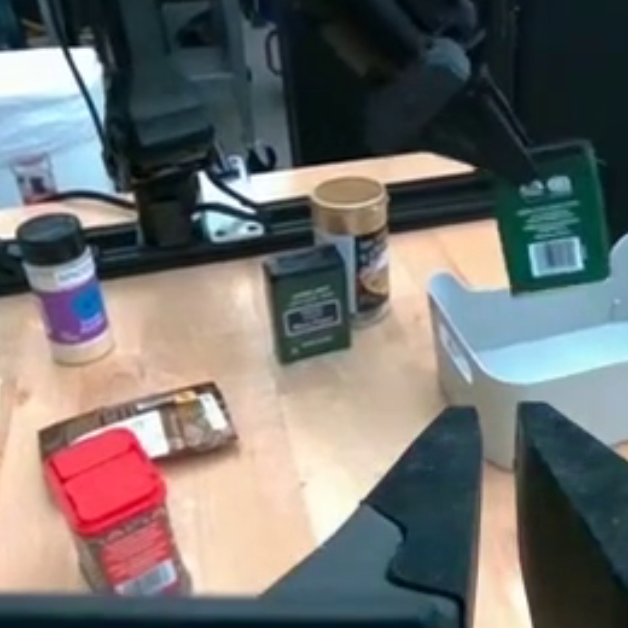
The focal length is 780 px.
Does the tin fit in 75 millimetres of space side to side? Yes or no? yes
Camera distance of the tin? No need to be exact. Don't use digits. four hundred forty-four millimetres
